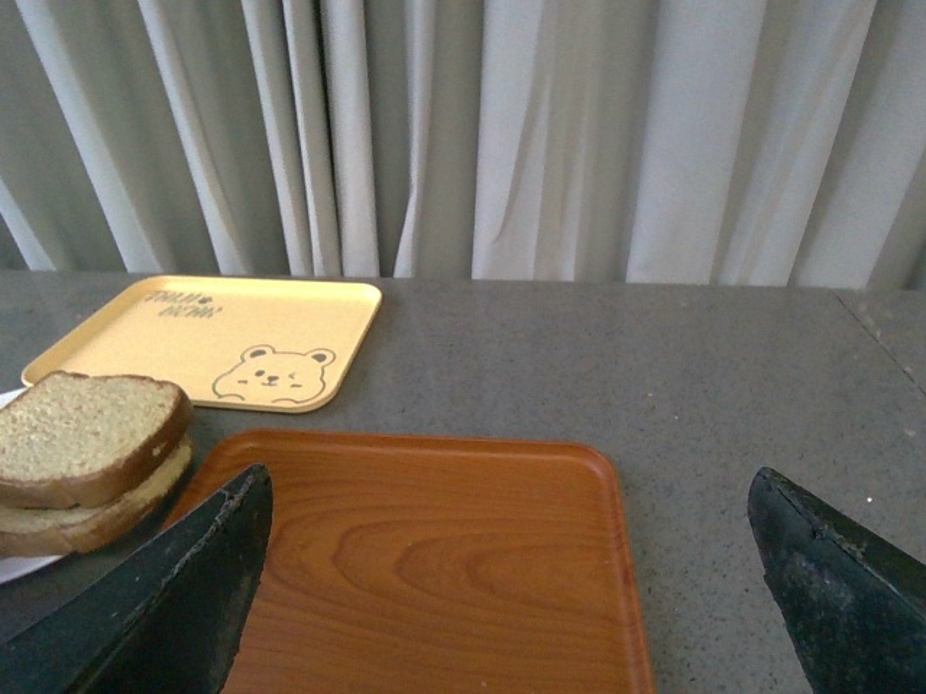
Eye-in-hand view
From the fingertips, the distance to the sandwich near (87, 425) comes to 37.2 centimetres.
The wooden tray near (421, 550) lies roughly 29.6 centimetres from the fingertips.
